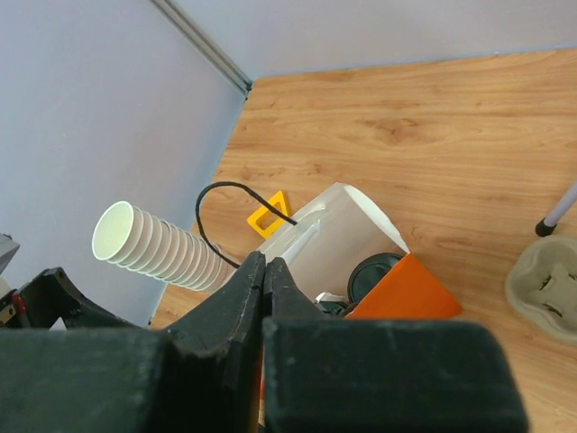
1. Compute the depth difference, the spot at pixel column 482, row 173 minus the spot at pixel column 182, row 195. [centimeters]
-36.2 cm
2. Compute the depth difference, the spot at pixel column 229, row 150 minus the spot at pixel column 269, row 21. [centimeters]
15.8 cm
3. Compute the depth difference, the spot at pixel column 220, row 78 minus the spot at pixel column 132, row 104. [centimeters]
16.7 cm
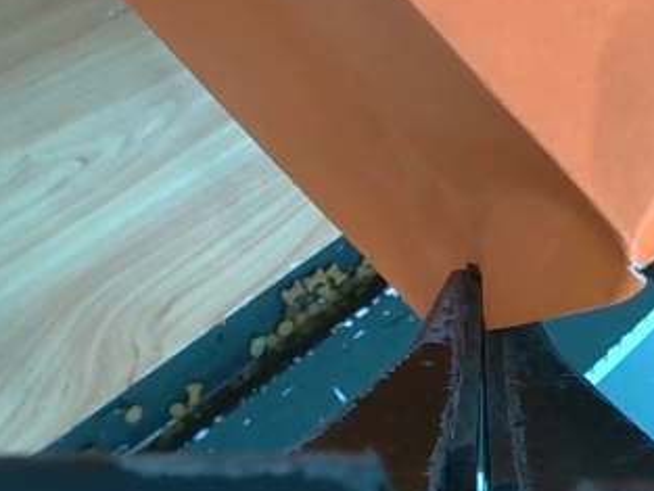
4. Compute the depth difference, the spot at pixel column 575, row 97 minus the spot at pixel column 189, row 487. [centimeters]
6.6 cm
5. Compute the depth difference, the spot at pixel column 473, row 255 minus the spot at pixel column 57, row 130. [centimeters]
-18.3 cm
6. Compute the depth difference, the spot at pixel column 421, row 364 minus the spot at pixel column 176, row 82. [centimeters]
-22.0 cm
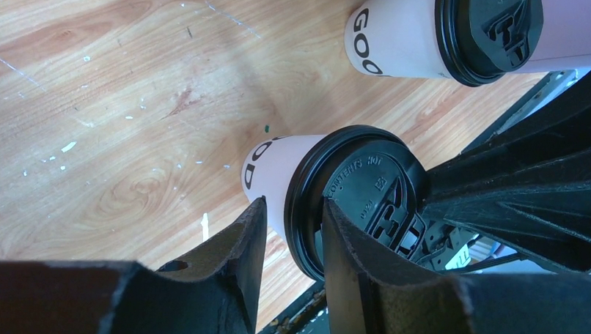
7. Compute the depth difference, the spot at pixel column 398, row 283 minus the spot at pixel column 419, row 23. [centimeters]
-15.9 cm
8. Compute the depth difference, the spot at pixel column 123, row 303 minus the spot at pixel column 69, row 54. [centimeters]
-15.4 cm
